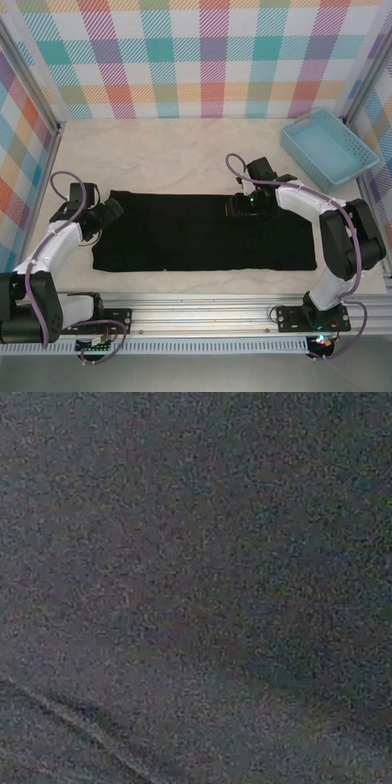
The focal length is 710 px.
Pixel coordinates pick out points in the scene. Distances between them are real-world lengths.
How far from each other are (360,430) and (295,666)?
0.039 meters

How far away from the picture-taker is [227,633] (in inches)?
4.95

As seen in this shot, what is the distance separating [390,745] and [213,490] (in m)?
0.052

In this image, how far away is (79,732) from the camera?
13.8cm

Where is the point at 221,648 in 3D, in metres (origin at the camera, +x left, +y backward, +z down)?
(-0.004, -0.127, 0.011)

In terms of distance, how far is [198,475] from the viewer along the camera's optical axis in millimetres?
125

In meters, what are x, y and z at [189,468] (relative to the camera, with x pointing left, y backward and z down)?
(0.001, -0.125, -0.021)

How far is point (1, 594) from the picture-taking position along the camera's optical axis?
141 mm

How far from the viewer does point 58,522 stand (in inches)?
5.29

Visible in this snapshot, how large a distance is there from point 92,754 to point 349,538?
64mm

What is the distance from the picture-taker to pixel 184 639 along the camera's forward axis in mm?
129

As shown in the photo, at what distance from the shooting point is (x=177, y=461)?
12.5cm

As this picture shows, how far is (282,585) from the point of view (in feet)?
0.398

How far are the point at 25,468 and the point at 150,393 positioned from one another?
1.13 inches

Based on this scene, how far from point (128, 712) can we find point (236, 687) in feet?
0.073

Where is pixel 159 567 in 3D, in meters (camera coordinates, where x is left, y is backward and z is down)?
(0.007, -0.129, -0.004)

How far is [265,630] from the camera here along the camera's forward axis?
12.3 centimetres

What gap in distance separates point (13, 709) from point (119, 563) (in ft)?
0.130
